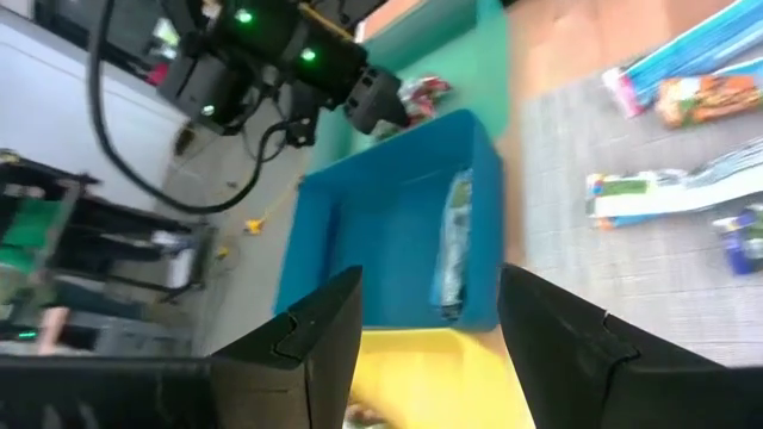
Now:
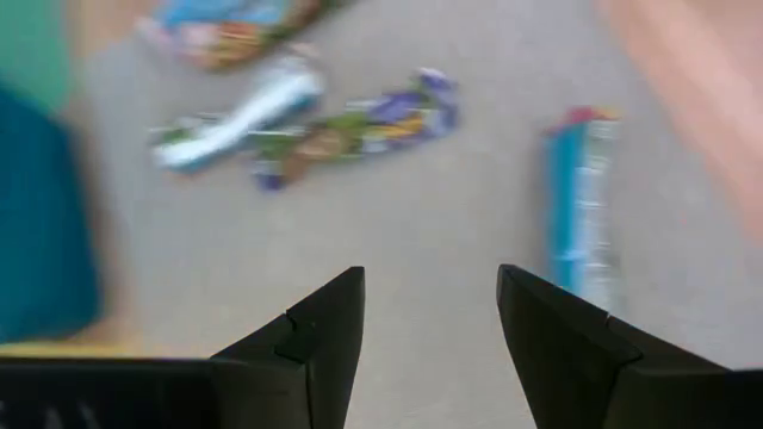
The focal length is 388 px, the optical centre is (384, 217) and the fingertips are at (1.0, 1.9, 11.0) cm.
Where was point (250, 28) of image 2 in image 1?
[746, 83]
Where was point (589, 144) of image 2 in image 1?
out of view
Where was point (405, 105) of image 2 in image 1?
out of view
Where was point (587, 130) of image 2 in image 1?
out of view
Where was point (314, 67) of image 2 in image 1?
out of view
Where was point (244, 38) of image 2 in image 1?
[735, 94]
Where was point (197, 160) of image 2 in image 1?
[642, 216]
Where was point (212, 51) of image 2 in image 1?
[687, 106]
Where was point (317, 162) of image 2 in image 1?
out of view
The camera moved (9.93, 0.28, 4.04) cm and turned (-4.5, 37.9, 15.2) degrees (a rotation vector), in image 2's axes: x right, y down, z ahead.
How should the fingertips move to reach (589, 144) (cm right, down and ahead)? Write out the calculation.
Match in image 1: out of view, so can't triangulate
Estimated depth ≈ 19.8 cm
Right of the camera ≈ 10.6 cm
Down from the camera ≈ -3.8 cm
Offset = (right, down, depth) − fingertips = (10.6, -3.8, 19.8) − (1.0, 1.9, 11.0) = (9.6, -5.7, 8.8) cm
Between the fingers? no
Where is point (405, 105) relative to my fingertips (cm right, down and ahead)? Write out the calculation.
Match in image 1: out of view, so can't triangulate
Estimated depth ≈ 22.8 cm
Right of the camera = (x − centre x) × depth ÷ focal length = (405 − 384) × 22.8 ÷ 388 = 1.2 cm
Down from the camera = (y − centre y) × depth ÷ focal length = (105 − 217) × 22.8 ÷ 388 = -6.6 cm
Offset = (right, down, depth) − fingertips = (1.2, -6.6, 22.8) − (1.0, 1.9, 11.0) = (0.2, -8.5, 11.8) cm
Between the fingers? no
